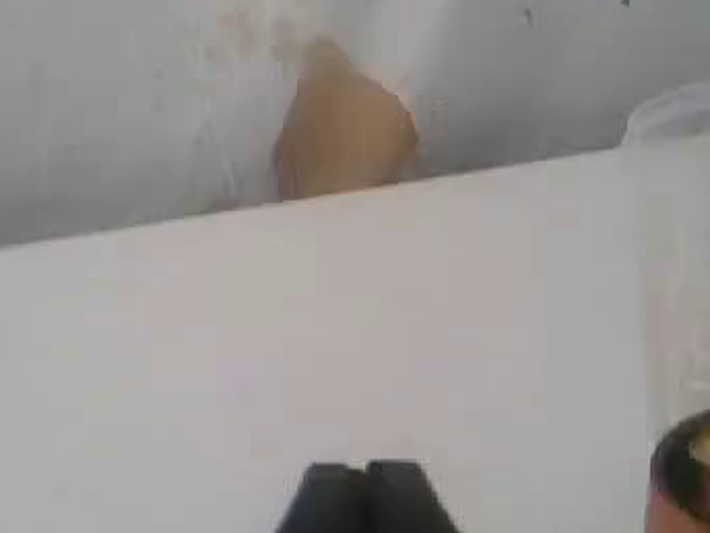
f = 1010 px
Operator: Tell me the distance between the camera and pixel 669,255. Roughly is fine.
Robot: It's 37 cm away.
Operator: Quick one: depth of pixel 349,269? Roughly is fine.
Robot: I'd estimate 62 cm.
Operator: I'd like the distance from the camera to pixel 415,147. Roughly is fine.
Robot: Maybe 78 cm.
Operator: Estimate the real-world distance between pixel 669,255 and pixel 479,15. Roughly is fine.
Robot: I get 41 cm.
Operator: What's the camera-distance offset of pixel 473,251 beyond pixel 256,439? Roughly is fine.
Robot: The gap is 14 cm.
Operator: Not the pixel distance, the real one: how far is pixel 349,269 from pixel 256,439? Roughly is fine.
Robot: I'd say 17 cm.
Operator: Camera-to-pixel 215,217 range? Roughly is fine.
Robot: It's roughly 72 cm from the lens.
Operator: Camera distance of pixel 479,15? Roughly is fine.
Robot: Somewhere near 74 cm.
